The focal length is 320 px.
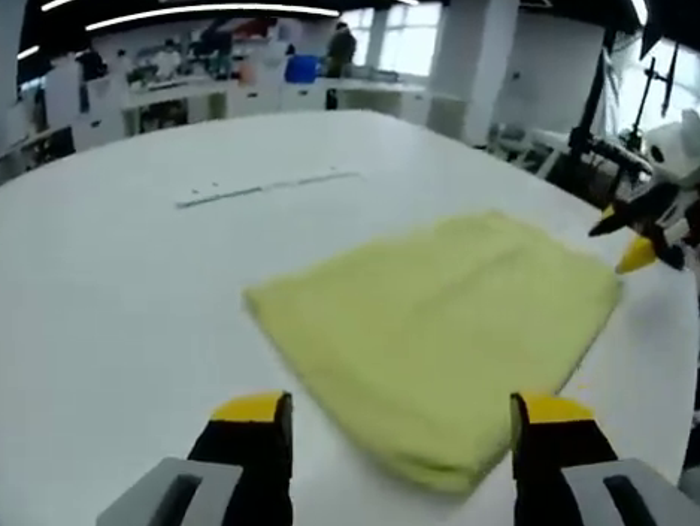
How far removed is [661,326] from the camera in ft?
0.77

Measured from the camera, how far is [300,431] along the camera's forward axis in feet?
0.54

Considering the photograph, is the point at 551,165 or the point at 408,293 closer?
the point at 408,293

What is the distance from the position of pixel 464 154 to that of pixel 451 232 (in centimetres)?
44.6

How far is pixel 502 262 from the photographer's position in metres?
0.32

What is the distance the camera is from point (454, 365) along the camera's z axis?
0.675 ft

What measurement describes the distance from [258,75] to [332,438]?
8.059 feet

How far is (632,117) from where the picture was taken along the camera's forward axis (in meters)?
2.50

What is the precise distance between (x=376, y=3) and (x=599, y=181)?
561.0 centimetres

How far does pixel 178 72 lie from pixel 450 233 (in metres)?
6.08

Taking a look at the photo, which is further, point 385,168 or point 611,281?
point 385,168

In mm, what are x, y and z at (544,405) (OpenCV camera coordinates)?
(61, 47, 80)

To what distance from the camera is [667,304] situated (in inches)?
10.58

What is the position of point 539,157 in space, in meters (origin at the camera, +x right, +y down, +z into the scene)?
(1.474, -0.851, 2.090)

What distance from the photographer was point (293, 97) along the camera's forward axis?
214.0cm

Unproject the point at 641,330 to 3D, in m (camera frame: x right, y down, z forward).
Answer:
(0.313, 0.077, 0.231)

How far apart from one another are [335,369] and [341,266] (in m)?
0.11

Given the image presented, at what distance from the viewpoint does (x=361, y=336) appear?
0.22 metres

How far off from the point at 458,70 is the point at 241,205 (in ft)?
13.77

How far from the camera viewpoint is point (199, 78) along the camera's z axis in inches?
169.28

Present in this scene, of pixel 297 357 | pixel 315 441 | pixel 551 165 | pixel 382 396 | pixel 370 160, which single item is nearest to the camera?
pixel 315 441

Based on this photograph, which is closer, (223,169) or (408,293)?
(408,293)

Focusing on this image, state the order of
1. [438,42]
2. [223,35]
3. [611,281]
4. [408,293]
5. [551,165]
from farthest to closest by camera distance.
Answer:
[223,35], [438,42], [551,165], [611,281], [408,293]
